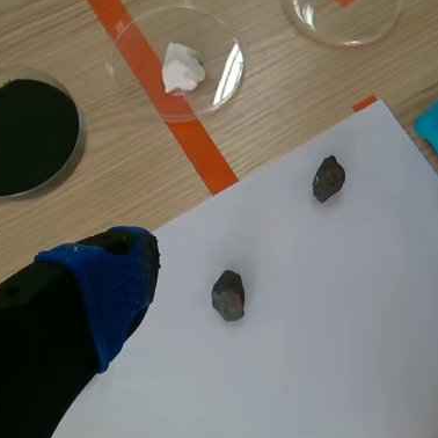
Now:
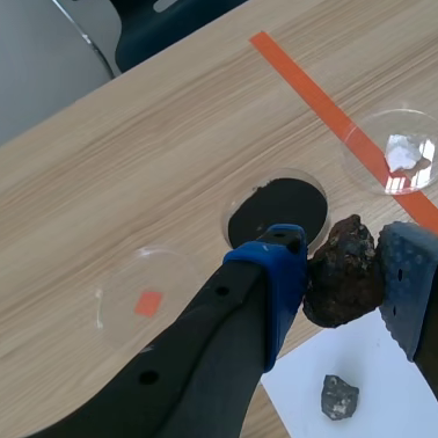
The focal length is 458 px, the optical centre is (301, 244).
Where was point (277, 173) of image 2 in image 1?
[19, 71]
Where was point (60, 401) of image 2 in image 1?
out of view
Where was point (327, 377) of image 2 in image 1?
hidden
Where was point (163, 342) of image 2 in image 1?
on the gripper
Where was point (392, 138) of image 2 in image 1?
[171, 47]
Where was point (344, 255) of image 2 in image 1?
moved
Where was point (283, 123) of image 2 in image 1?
out of view
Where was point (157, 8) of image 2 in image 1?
out of view
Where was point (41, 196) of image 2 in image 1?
out of view
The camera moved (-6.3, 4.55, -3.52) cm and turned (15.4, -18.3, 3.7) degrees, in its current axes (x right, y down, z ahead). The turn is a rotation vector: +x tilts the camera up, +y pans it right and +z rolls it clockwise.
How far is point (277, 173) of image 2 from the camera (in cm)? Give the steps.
In image 1: (19, 71)
Lens distortion: too large to triangulate
Depth by eye ~ 39.5 cm
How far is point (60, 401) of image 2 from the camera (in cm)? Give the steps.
In image 1: out of view, so can't triangulate
Depth by eye ~ 33.6 cm
